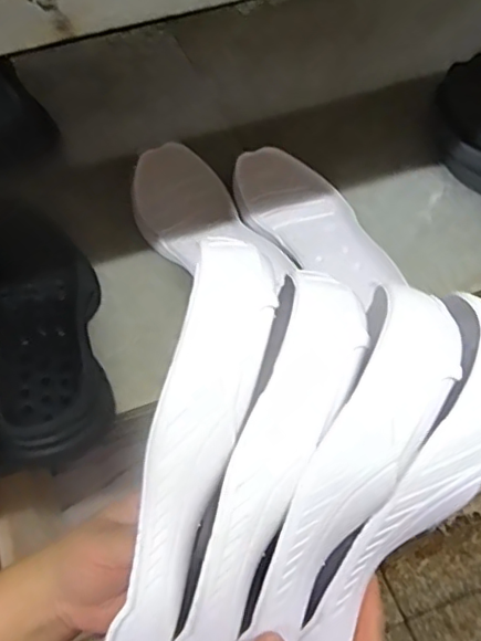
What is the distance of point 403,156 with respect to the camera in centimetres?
79.8

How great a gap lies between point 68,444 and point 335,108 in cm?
54.7

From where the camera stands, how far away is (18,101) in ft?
2.48

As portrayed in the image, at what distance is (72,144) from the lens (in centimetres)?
82.4

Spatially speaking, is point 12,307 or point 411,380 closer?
point 411,380

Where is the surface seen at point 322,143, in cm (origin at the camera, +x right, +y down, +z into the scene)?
(10.3, -22.3, 81.3)

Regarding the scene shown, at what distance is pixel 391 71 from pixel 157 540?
0.83m

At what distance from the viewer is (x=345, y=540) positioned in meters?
0.28

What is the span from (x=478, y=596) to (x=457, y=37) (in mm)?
1083

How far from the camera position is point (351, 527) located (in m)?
0.27

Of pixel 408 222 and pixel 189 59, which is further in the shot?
pixel 189 59

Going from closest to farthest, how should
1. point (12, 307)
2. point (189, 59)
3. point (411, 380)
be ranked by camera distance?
1. point (411, 380)
2. point (12, 307)
3. point (189, 59)

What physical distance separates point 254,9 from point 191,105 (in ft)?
0.70

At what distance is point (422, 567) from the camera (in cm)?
135.6

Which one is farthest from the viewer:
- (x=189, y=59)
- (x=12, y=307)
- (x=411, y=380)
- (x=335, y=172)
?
(x=189, y=59)

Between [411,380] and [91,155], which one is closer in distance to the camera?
[411,380]

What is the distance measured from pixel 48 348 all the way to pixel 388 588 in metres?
0.99

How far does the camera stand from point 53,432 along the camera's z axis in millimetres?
530

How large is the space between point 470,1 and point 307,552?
0.95 metres

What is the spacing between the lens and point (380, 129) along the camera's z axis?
2.640ft

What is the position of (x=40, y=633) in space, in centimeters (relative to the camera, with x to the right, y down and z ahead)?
(-11.8, 18.5, 37.8)

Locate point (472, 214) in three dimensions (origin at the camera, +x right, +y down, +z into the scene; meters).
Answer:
(0.262, -0.119, 0.732)

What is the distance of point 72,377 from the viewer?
1.919 feet
